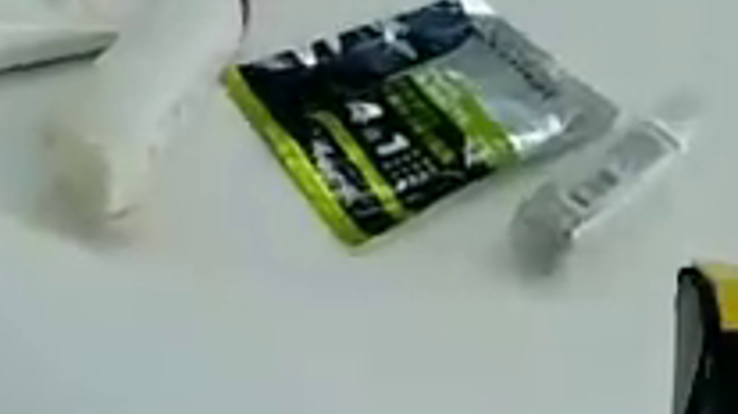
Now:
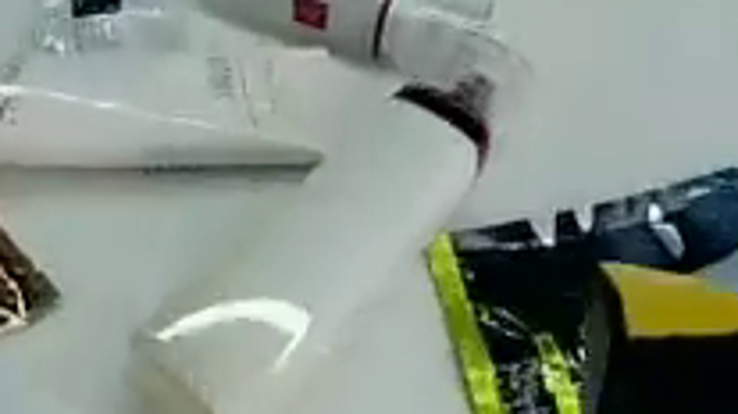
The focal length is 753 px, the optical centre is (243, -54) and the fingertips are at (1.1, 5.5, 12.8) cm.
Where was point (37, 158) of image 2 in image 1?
out of view
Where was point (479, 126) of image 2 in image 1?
out of view
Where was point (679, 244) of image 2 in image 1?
[412, 51]
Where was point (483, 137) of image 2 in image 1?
[245, 0]
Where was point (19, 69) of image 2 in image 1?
out of view
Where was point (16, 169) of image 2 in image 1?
out of view
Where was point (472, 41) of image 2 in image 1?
out of view
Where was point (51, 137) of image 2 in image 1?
out of view
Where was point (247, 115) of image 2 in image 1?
[75, 18]
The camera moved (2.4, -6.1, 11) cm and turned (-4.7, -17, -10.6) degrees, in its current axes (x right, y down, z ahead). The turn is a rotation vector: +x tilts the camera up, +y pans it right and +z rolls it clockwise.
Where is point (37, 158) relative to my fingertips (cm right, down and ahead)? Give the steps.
In image 1: out of view, so can't triangulate
Estimated depth ≈ 24.3 cm
Right of the camera ≈ -7.0 cm
Down from the camera ≈ 7.2 cm
Offset = (right, down, depth) - fingertips = (-7.0, 7.2, 24.3) - (1.1, 5.5, 12.8) = (-8.1, 1.7, 11.5) cm
Would the fingertips close on that exact spot? no
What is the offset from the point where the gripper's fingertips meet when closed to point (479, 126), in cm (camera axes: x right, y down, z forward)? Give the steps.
In image 1: out of view, so can't triangulate
Estimated depth ≈ 23.0 cm
Right of the camera ≈ 7.6 cm
Down from the camera ≈ 5.8 cm
Offset = (right, down, depth) - fingertips = (7.6, 5.8, 23.0) - (1.1, 5.5, 12.8) = (6.5, 0.3, 10.2) cm
Would the fingertips close on that exact spot? no
